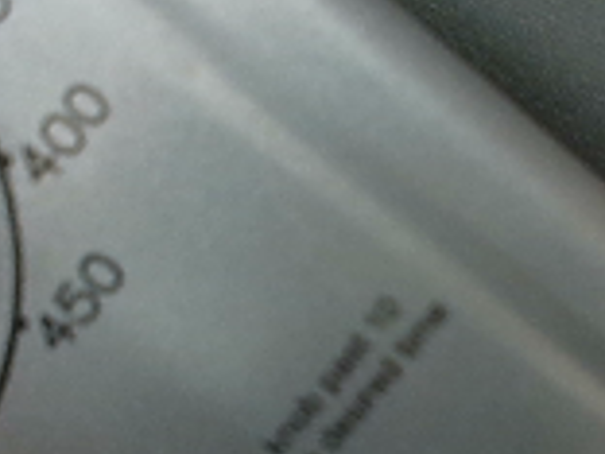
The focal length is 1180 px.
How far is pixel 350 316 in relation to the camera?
7.1 centimetres

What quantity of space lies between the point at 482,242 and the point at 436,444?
0.042 ft

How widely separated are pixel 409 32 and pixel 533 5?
0.27 m

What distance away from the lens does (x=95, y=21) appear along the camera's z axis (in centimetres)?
6.9

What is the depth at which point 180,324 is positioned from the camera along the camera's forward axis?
0.07m

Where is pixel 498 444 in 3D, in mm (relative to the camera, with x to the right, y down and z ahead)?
(12, 14, 73)

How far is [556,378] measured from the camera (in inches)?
2.85

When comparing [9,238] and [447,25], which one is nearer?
[9,238]

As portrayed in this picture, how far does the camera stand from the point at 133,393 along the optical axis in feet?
0.23

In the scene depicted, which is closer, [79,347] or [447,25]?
[79,347]

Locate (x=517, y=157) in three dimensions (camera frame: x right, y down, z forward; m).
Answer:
(0.013, -0.004, 0.072)

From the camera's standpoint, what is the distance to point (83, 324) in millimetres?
71

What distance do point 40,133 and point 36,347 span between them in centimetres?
1.2

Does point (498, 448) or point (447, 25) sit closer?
point (498, 448)

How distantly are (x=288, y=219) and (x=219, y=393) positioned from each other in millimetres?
11

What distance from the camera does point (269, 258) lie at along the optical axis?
0.231 feet

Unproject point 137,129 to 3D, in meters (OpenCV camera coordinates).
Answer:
(-0.009, -0.006, 0.069)

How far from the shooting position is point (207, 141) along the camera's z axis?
0.07 metres

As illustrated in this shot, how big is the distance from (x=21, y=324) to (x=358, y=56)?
0.083ft

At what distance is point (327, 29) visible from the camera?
0.07 m
